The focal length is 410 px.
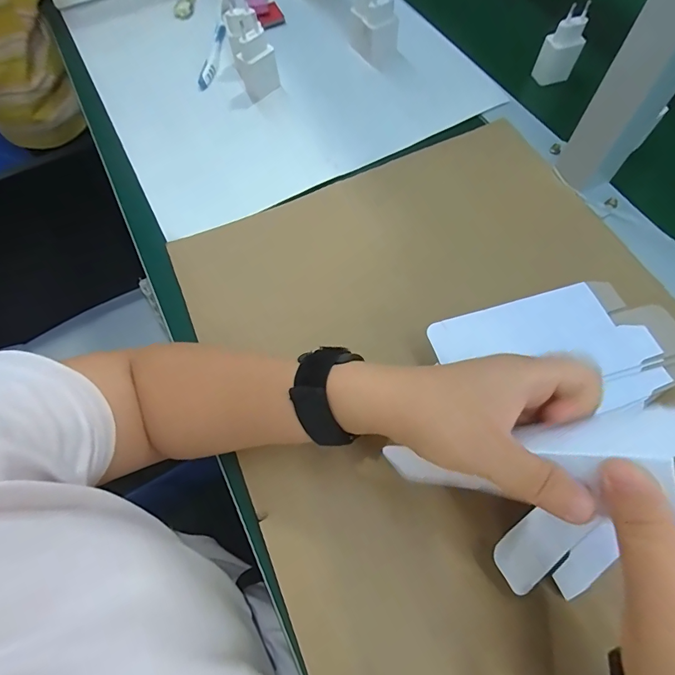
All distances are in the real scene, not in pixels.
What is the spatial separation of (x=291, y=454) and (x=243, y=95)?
0.437 metres

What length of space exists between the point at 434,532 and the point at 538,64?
1.735ft

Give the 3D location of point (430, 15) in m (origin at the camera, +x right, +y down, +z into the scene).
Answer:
(0.329, -1.136, 1.441)

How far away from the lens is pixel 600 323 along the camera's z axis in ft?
1.015

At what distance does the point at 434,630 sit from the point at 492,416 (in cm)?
17.9

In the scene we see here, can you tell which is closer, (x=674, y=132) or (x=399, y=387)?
(x=399, y=387)

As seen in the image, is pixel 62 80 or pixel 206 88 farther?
pixel 62 80

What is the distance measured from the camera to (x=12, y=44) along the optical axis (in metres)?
0.589

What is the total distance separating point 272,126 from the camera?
535 millimetres

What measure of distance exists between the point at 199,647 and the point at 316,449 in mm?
139

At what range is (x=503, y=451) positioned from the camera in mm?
192

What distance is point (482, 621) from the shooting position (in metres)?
0.278

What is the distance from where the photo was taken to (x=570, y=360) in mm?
206

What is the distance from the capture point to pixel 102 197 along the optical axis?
26.78 inches

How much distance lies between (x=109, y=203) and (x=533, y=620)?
785mm

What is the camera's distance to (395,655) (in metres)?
0.276

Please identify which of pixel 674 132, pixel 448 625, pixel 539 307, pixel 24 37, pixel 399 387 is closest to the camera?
pixel 399 387

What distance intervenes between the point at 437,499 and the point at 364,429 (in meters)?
0.112

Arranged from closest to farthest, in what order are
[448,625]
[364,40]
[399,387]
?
[399,387] → [448,625] → [364,40]

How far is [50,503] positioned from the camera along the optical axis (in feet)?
0.630

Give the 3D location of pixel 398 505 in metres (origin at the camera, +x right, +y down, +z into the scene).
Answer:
(0.046, 0.126, 0.313)

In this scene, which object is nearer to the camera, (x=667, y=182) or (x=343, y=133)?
(x=343, y=133)

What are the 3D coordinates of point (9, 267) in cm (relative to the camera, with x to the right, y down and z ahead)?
(-56.0, -11.8, 69.7)
